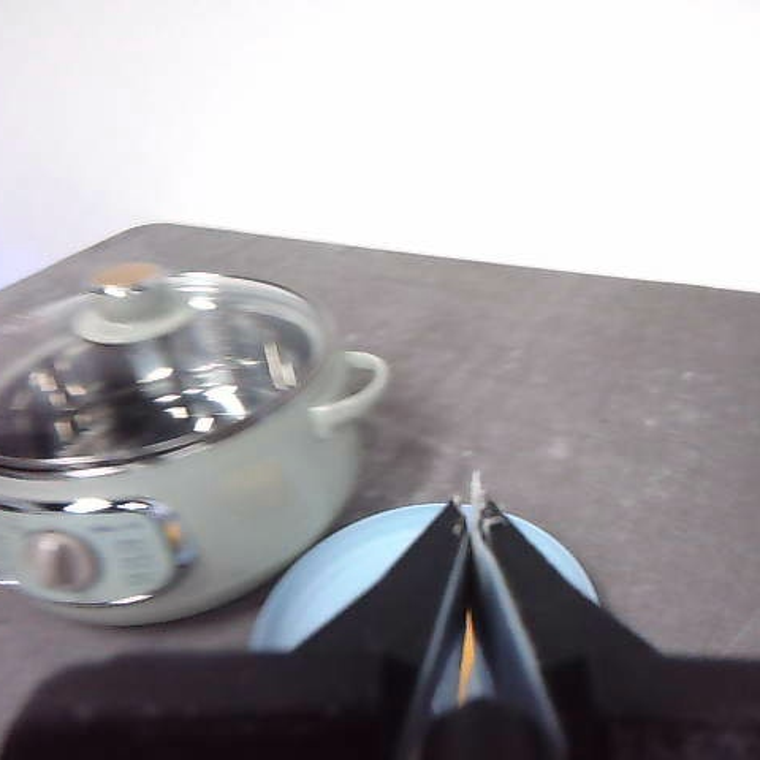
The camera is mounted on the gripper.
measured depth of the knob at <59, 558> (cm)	37
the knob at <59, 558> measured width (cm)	4
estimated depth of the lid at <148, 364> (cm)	52
